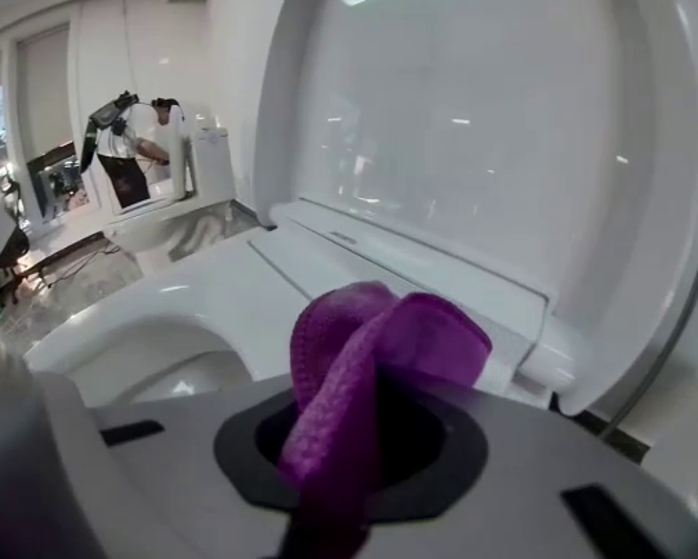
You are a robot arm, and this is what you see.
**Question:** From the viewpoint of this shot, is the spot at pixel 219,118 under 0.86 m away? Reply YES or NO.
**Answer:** NO

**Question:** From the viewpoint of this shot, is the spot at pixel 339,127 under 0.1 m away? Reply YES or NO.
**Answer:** NO

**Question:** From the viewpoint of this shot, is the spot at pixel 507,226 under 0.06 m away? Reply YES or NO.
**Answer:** NO

